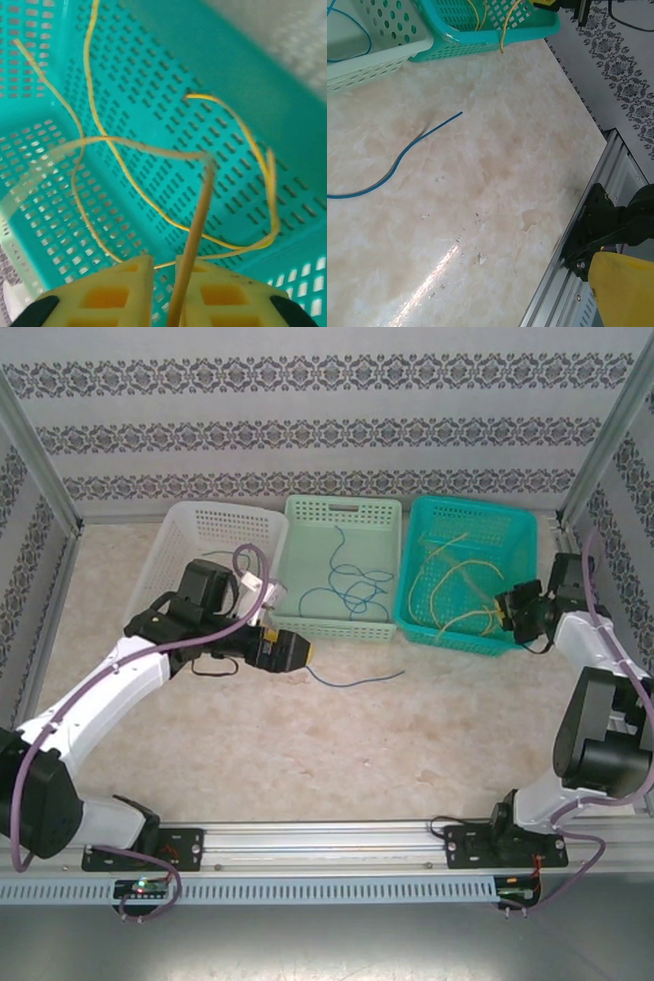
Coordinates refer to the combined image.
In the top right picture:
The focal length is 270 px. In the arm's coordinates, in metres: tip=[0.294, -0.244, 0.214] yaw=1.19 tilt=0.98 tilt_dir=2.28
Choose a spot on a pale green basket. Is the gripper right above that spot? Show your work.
Pale green basket: at (344, 68)
Where the gripper would land: (333, 265)
Gap right in the picture ≈ -0.034 m, after correcting for the viewing angle (in raw pixels, the point is right of the landing spot)
Gap up in the picture ≈ 0.146 m
Picture right, in the arm's axes = (cos(yaw), sin(yaw)) = (cos(1.19), sin(1.19)) = (0.372, 0.928)
Picture up, in the arm's axes = (-sin(yaw), cos(yaw)) = (-0.928, 0.372)
Move = gap right × picture right + gap up × picture up = -0.034 × (0.372, 0.928) + 0.146 × (-0.928, 0.372) = (-0.148, 0.023) m
Target = tip + move = (0.294, -0.244) + (-0.148, 0.023) = (0.146, -0.221) m
Distance to move = √((-0.148)² + 0.023²) = 0.150 m
Lined up (within 0.02 m)? 0.150 ≥ 0.02, so no
